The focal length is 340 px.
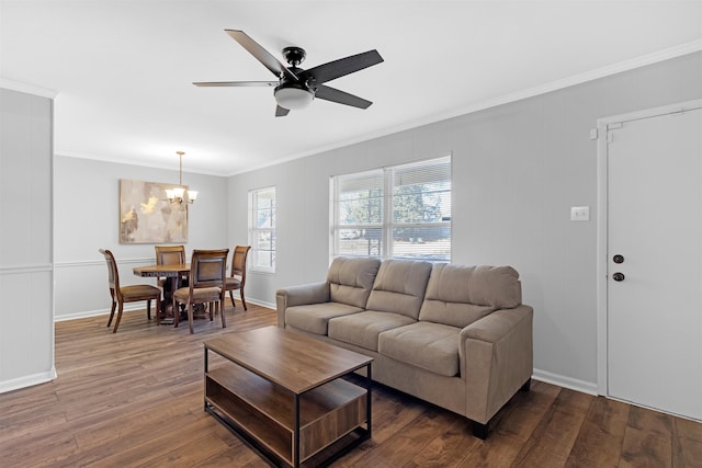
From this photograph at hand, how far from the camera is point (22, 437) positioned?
2012 millimetres

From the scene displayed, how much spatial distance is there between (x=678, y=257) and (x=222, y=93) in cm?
367

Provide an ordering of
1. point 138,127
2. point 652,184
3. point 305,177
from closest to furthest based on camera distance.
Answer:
point 652,184 → point 138,127 → point 305,177

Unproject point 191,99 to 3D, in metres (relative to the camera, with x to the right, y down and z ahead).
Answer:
(-1.45, -1.23, 3.08)

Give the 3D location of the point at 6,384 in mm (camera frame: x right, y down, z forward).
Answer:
(-2667, 1162, 2619)

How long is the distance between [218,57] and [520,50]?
6.79ft

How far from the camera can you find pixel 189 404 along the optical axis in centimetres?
240

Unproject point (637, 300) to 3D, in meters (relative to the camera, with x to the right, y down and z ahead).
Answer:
(2.03, 0.47, 2.40)

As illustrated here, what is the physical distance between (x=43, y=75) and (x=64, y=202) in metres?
2.95

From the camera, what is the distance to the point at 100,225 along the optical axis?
16.9ft

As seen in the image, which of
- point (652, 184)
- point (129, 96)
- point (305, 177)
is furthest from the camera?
point (305, 177)

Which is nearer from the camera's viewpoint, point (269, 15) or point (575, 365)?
point (269, 15)

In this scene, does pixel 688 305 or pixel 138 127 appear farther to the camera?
pixel 138 127

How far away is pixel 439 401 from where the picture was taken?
2178 millimetres

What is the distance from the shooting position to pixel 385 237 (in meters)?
4.05

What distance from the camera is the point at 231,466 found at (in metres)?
1.76

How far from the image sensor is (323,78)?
198cm

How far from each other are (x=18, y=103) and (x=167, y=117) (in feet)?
3.71

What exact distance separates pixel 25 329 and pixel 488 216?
13.2 feet

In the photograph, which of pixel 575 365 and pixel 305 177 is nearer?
pixel 575 365

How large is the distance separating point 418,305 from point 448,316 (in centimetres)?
32

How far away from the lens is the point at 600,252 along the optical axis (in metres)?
2.55

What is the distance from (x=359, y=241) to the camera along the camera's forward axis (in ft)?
14.4
